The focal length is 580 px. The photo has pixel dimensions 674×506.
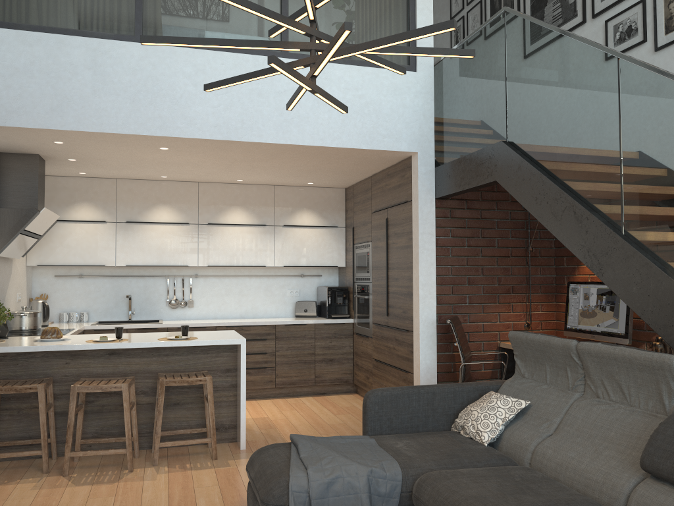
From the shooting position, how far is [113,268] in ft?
21.5

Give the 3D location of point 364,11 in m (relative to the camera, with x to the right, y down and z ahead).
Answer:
(0.23, -2.06, 5.00)

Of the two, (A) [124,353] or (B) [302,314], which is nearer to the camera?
(A) [124,353]

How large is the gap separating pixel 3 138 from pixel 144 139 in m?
1.06

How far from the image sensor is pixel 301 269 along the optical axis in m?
7.16

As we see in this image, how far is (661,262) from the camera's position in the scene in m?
2.80

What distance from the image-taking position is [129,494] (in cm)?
358

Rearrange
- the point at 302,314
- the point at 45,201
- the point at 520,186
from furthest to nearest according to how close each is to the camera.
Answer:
the point at 302,314, the point at 45,201, the point at 520,186

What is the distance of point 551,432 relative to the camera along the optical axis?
10.0 ft

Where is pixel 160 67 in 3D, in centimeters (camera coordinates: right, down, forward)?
(-135, -141, 445)

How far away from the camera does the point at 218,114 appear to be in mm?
4557

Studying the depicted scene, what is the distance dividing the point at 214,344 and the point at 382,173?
246 cm

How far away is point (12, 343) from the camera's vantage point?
4.27 m

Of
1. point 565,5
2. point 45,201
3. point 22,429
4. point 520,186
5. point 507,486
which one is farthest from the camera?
point 45,201

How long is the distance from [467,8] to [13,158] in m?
5.20

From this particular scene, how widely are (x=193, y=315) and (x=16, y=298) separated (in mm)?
1851

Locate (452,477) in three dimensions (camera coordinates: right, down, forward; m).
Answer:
(0.52, 1.01, 2.63)

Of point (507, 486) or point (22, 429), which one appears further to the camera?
point (22, 429)

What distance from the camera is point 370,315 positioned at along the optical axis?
20.2ft

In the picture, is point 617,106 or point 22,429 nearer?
point 617,106

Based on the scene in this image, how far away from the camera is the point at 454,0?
286 inches

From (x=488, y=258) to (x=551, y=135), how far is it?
1.75 m

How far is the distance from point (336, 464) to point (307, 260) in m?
4.21
